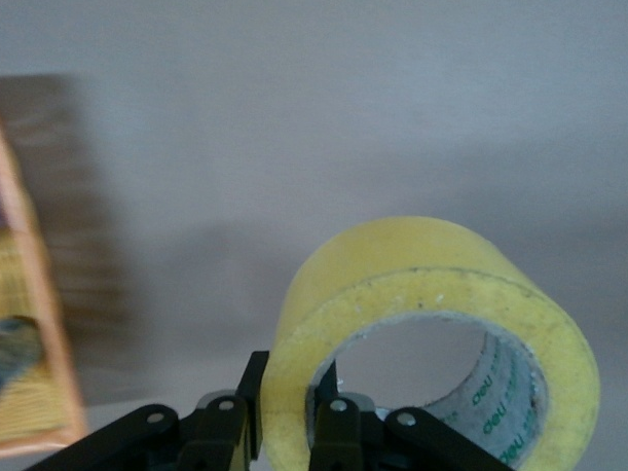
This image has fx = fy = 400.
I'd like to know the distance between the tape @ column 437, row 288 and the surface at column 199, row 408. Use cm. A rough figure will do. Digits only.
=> 8
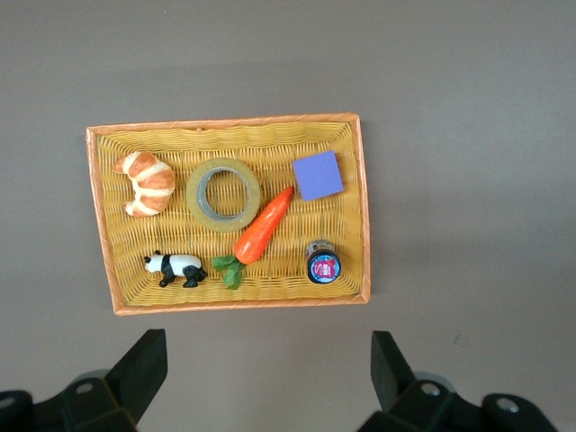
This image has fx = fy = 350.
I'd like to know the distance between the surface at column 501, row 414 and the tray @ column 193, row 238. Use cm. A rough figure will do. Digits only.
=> 53
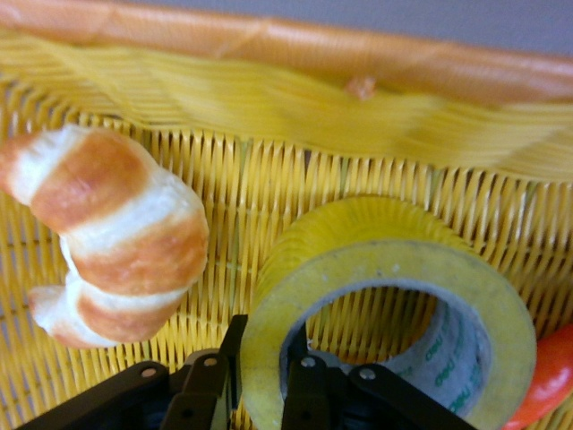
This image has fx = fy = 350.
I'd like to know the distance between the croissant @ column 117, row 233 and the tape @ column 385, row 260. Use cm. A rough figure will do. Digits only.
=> 9
